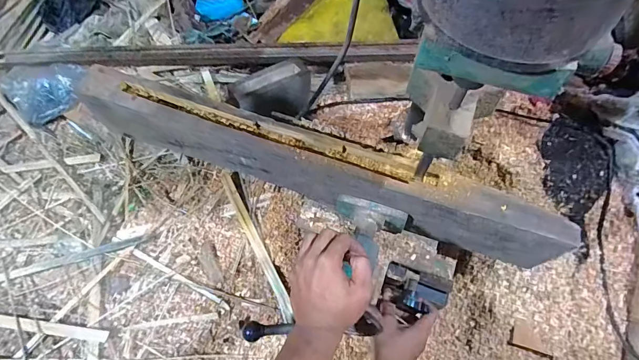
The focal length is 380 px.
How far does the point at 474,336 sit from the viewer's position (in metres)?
0.656

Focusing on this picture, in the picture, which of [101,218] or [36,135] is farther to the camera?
[36,135]

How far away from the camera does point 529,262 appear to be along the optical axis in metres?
0.548

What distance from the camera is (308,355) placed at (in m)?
0.356

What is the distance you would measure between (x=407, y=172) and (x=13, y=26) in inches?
44.07

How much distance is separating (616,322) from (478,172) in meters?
0.353

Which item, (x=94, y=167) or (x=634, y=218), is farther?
(x=94, y=167)

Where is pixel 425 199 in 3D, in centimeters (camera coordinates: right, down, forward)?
(13.7, 2.5, 49.3)

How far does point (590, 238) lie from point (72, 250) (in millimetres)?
1020

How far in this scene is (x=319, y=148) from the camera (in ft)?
1.794

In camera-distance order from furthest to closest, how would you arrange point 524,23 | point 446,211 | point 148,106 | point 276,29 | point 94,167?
1. point 276,29
2. point 94,167
3. point 148,106
4. point 446,211
5. point 524,23

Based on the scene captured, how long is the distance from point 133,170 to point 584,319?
93.0cm

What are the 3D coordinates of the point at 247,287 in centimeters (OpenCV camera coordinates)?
(-13.9, 20.7, 73.7)

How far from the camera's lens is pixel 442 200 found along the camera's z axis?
0.491 m

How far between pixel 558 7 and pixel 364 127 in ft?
2.184

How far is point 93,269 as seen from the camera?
2.472 ft

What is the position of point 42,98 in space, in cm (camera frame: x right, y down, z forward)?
(-64.0, -18.9, 88.2)

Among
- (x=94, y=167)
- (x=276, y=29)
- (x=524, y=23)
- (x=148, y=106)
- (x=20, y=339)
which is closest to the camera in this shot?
(x=524, y=23)

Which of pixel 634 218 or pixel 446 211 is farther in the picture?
pixel 634 218

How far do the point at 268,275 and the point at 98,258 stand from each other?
0.345 meters

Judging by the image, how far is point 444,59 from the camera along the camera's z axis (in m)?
0.256

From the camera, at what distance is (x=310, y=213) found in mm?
611

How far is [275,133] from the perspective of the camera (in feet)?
1.838
